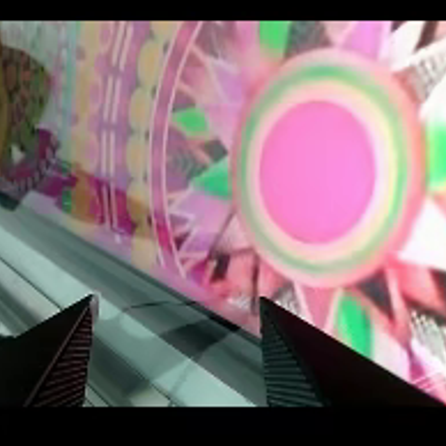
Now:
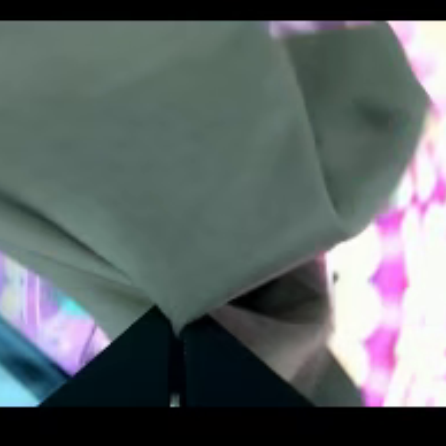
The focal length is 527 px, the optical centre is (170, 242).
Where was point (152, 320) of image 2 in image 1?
on the gripper
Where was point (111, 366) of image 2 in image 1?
on the gripper
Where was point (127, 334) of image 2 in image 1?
on the gripper
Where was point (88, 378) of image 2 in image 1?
on the gripper
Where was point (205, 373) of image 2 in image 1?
on the gripper
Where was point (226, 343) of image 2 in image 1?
on the gripper
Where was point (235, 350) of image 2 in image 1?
on the gripper
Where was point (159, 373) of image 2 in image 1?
on the gripper
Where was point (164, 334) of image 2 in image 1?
on the gripper
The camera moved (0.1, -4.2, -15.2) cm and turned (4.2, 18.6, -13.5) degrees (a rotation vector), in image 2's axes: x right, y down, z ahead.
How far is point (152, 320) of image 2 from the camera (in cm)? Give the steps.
In image 1: it moves with the camera, so can't triangulate
Estimated depth ≈ 17.1 cm
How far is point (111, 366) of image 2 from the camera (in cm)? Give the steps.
In image 1: it moves with the camera, so can't triangulate
Estimated depth ≈ 13.8 cm
